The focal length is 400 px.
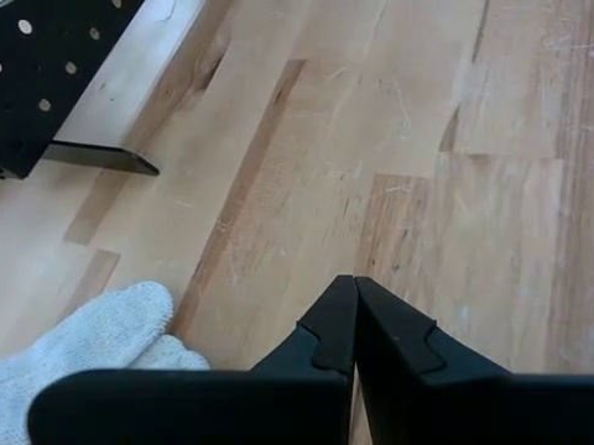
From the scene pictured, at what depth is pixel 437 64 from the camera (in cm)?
17.7

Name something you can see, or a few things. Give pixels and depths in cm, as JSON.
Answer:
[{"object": "white glove", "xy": [79, 346], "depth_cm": 16.3}]

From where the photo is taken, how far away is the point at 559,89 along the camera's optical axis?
15.0cm

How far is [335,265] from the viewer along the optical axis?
151mm

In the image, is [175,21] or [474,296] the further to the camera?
[175,21]

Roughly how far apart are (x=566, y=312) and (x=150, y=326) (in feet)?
0.476

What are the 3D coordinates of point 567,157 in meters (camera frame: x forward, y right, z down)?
(0.137, 0.097, -0.023)

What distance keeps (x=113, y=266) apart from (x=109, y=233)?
2.0 centimetres

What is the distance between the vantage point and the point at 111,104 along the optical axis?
0.255 meters

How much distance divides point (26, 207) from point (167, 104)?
10.1cm

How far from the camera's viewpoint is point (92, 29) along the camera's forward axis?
0.226 metres

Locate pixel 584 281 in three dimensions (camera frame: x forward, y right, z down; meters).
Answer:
(0.118, 0.089, 0.018)

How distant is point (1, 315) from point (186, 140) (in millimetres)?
126

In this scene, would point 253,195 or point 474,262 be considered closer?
point 474,262

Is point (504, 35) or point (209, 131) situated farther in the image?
point (209, 131)

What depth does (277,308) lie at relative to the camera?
0.496ft

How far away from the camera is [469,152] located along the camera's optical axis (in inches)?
5.99

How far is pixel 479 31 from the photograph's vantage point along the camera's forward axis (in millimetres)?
177
